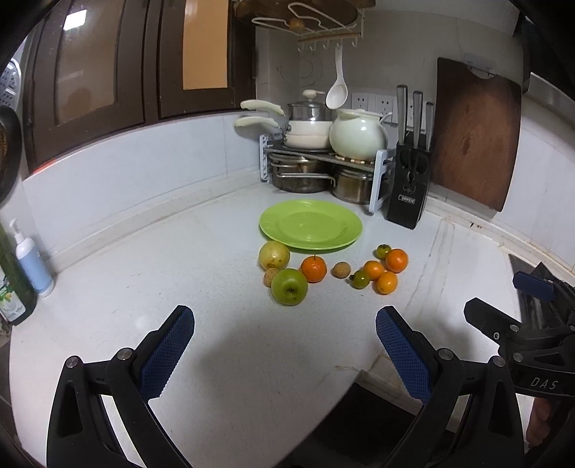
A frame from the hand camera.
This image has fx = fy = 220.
Report the depth value at the empty green plate seen at (311,225).
48.3 cm
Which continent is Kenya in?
Kenya is in Africa.
Calculate the distance from the empty green plate seen at (311,225) to the white counter seen at (151,288).
34.7 cm
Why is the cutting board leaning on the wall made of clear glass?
It isn't glass; it's dark brown wood.
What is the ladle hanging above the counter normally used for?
Scooping and serving soup or other liquids.
How far from the surface at (225,177) is the surface at (223,120)?
18.1 cm
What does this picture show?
A robot's black gripper arms reach over a white kitchen counter with scattered fruit, a plate, pots and a knife block.
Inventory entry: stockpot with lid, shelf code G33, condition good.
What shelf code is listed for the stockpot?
The stockpot's shelf code is G33.
How far away from the viewer does the surface at (132,121) sit?
41.4 cm
